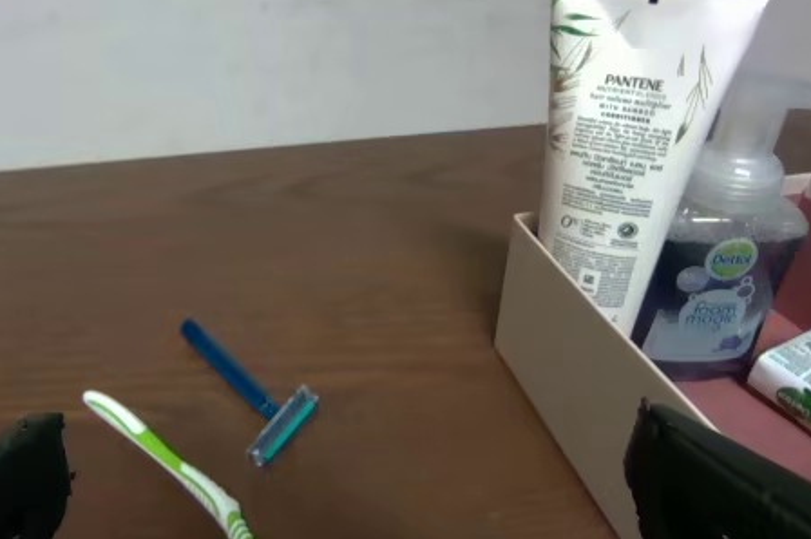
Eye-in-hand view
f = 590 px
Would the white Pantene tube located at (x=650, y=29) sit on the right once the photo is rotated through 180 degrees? No
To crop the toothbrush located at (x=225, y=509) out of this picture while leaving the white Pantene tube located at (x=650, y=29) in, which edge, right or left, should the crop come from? Left
